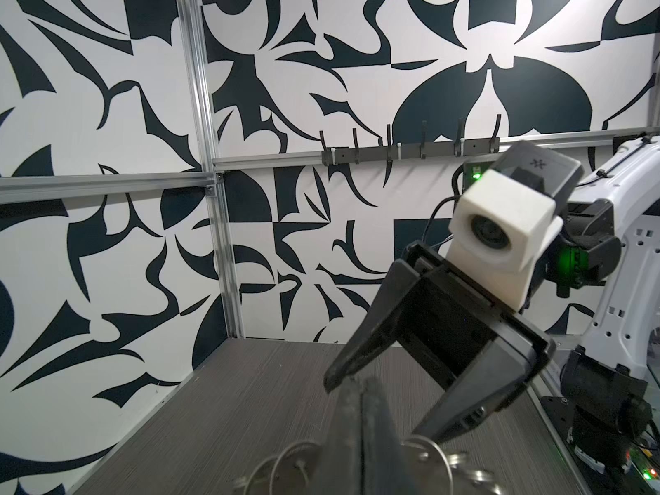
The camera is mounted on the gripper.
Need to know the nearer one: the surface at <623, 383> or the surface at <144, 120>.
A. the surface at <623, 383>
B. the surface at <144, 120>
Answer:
A.
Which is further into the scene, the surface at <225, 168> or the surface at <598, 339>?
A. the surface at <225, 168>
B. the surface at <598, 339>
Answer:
A.
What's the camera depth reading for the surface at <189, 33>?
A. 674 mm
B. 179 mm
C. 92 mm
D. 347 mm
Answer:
A.
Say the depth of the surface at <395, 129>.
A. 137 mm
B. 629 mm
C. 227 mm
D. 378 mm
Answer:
B.
